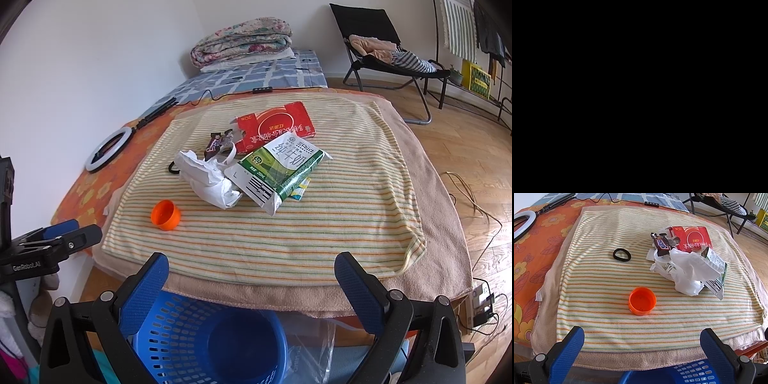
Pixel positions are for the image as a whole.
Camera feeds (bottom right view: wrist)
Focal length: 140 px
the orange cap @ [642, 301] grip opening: 2 inches
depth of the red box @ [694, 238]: 14 inches
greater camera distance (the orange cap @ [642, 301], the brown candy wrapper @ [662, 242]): the brown candy wrapper
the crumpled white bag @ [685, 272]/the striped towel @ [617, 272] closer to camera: the crumpled white bag
